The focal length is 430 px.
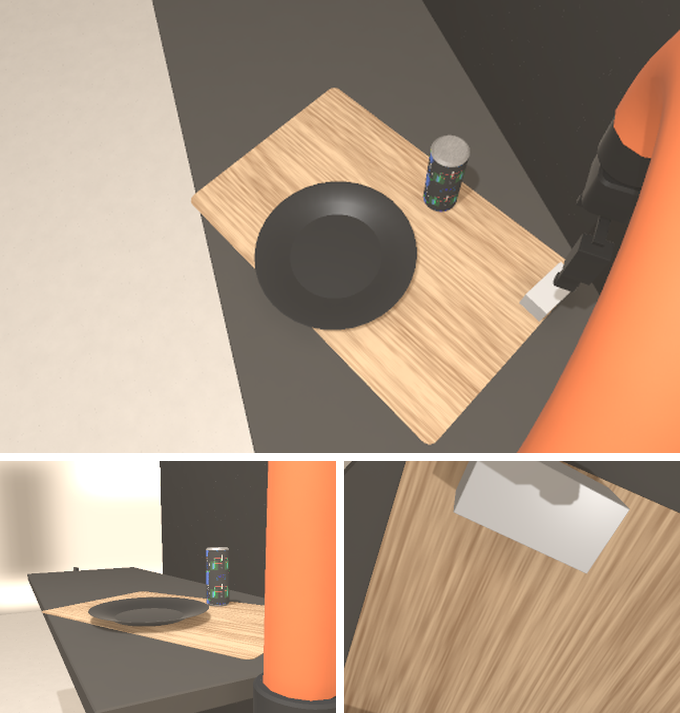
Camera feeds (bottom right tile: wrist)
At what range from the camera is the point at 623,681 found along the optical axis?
302 millimetres

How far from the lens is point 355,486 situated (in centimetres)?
22.4

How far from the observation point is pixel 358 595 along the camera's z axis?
0.254m

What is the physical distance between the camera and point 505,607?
26.5 centimetres

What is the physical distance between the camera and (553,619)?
0.272 metres

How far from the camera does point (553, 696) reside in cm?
30.4

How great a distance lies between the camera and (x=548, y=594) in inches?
10.36

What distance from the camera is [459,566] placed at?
0.249m
